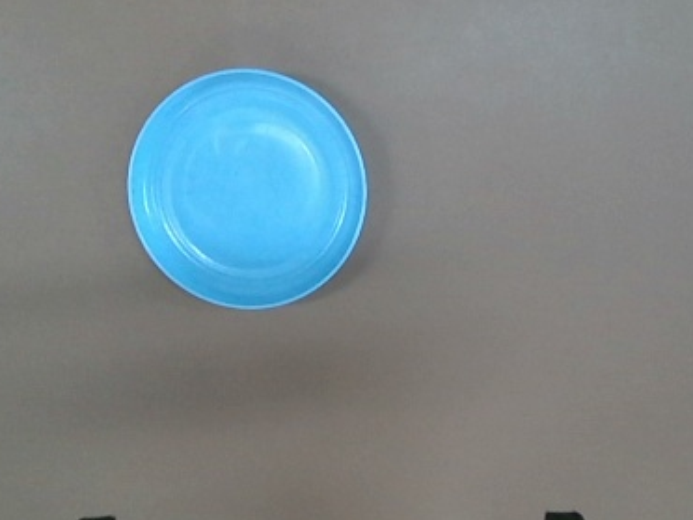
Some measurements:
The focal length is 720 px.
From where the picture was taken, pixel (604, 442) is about 64 cm away.
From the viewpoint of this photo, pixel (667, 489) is 64 cm away.
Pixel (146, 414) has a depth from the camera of 67 cm.
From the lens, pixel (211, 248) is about 63 cm away.
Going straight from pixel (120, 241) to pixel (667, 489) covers 54 cm.
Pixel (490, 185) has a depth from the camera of 61 cm.
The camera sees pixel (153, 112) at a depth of 62 cm.
